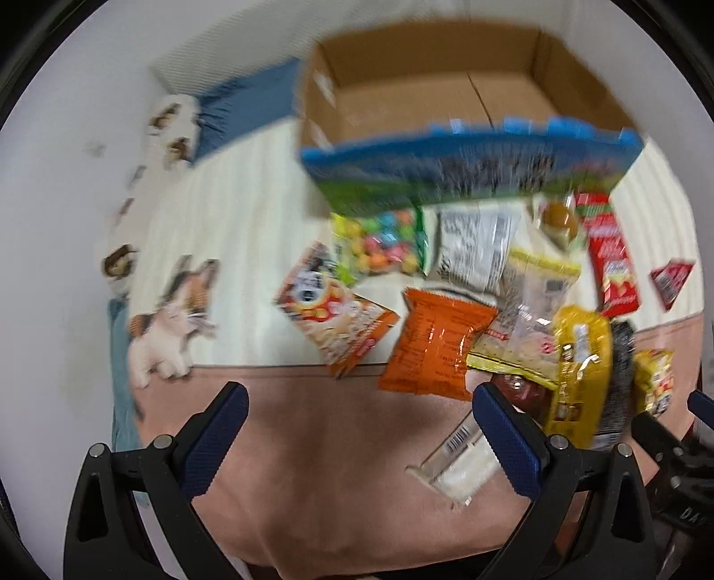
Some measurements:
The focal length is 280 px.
1. Guess how far the white bar located at <464, 459> is from the lens.
0.197 meters
2. how far behind the orange packet located at <434, 344>, depth-wise, is the bear-print pillow located at <169, 129>?
0.599 meters
3. What's the camera depth reading for the point at <530, 270>?
0.215 meters
4. Please estimate how far the orange packet located at <434, 344> lies from the point at <383, 497>.
0.160 meters
5. Along the viewing direction, how far away is the point at <280, 507>?
0.227 meters
